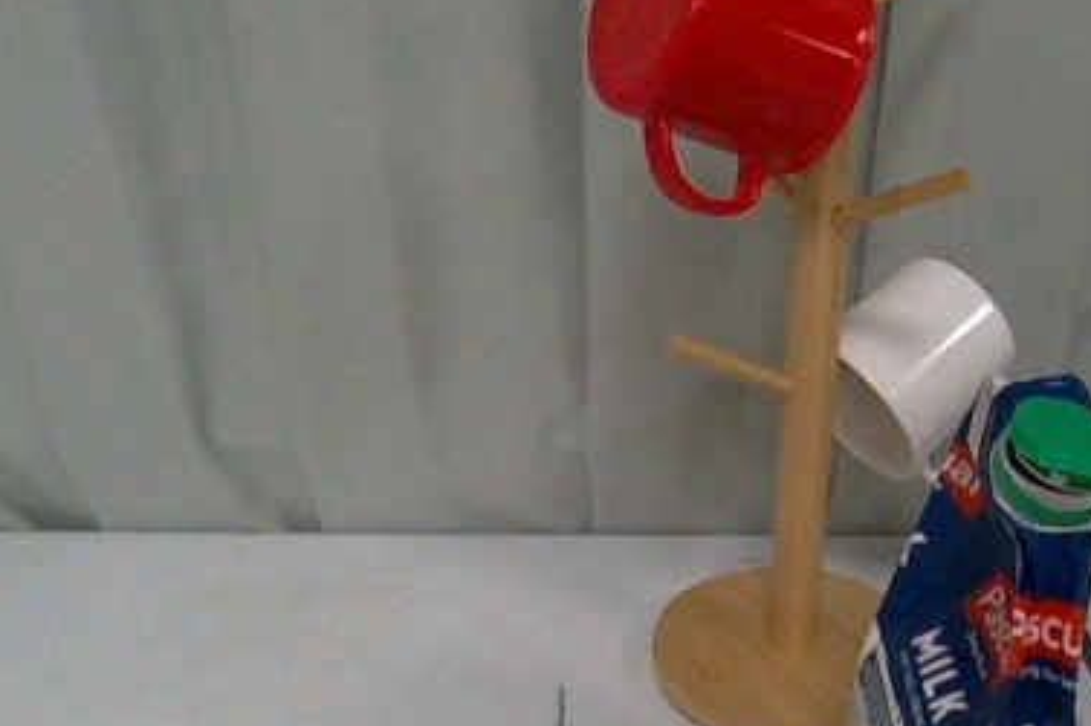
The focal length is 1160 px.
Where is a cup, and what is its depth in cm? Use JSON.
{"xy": [733, 36], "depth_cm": 34.4}
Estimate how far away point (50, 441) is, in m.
0.58
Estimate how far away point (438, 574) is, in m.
0.60
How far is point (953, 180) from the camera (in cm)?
36.6
